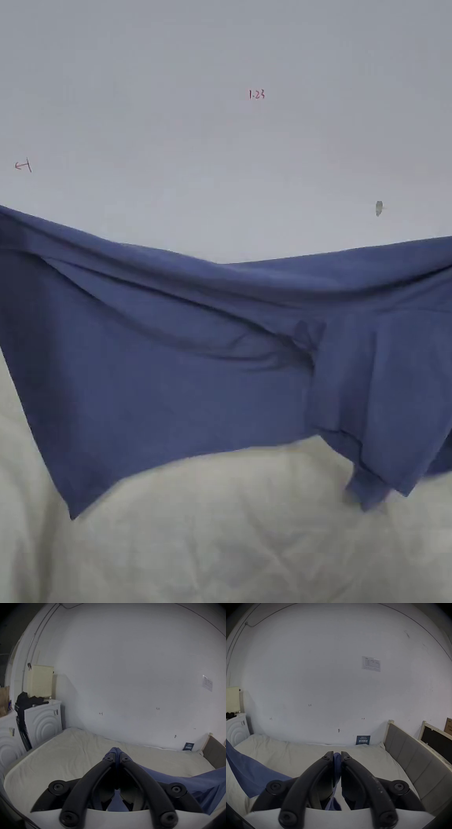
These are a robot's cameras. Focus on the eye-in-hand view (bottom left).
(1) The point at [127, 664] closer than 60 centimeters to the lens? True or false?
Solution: False
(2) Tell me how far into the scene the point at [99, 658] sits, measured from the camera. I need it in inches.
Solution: Around 33.7 inches
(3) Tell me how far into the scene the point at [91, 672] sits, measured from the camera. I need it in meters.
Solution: Around 0.934 meters
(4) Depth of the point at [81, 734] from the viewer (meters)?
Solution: Around 0.949 meters
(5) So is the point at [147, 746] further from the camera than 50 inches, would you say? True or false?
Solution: False
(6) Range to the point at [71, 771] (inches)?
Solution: Around 18.6 inches
